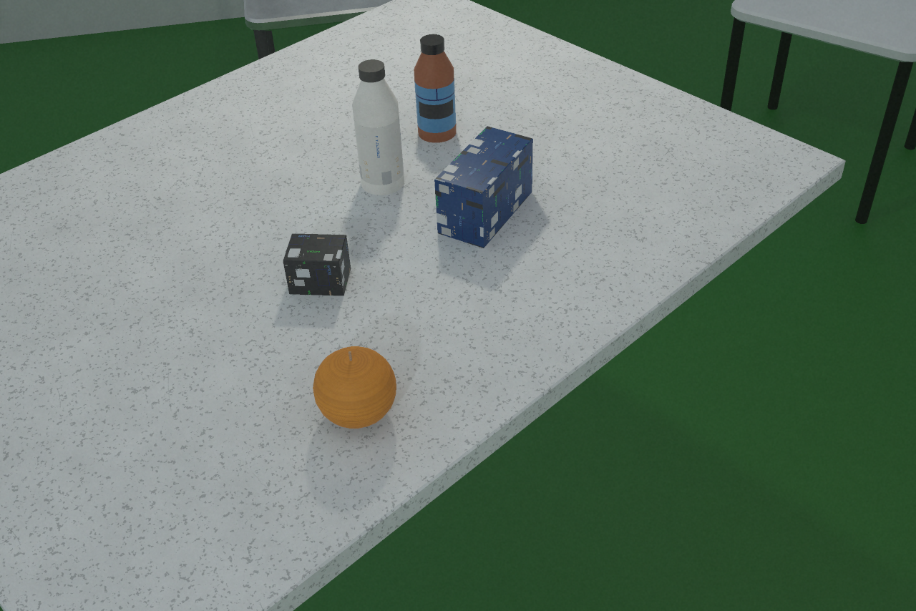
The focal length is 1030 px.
From where the picture was taken, the box at pixel 484,186 is about 112.8 cm away.
The camera is separated from the bottle at pixel 434,91 by 128.8 cm.
The surface at 16,56 sits 325.5 cm from the camera.
